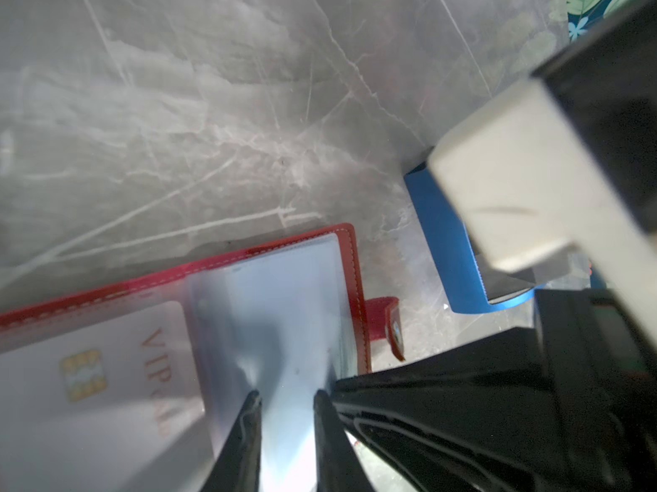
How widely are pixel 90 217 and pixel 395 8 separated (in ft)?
0.656

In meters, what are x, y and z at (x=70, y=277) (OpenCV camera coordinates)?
(-0.074, 0.008, 0.072)

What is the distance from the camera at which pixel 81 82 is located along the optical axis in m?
0.075

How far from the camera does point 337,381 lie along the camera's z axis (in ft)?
0.418

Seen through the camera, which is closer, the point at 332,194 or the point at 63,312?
the point at 63,312

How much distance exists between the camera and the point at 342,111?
14.7cm

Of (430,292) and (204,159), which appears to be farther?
(430,292)

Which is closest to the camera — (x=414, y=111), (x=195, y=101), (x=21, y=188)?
(x=21, y=188)

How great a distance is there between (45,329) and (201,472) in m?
0.064

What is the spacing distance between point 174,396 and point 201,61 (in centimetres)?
11.0

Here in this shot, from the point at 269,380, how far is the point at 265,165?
8.0cm

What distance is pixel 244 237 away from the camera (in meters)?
0.108

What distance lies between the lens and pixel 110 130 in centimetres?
7.9

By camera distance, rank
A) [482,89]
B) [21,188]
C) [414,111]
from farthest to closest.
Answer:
[482,89] → [414,111] → [21,188]

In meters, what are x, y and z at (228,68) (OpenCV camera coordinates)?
(-0.039, -0.065, 0.105)

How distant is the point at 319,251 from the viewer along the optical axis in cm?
12.5

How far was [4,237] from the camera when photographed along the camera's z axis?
64 millimetres

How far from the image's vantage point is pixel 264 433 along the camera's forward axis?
0.336 ft

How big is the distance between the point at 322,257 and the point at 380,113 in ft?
0.304

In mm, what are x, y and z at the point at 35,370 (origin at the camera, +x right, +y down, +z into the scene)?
(-73, 29, 62)

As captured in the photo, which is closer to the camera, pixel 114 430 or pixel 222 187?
pixel 114 430

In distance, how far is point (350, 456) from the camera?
2.78 inches

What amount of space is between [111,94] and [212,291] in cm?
6.6
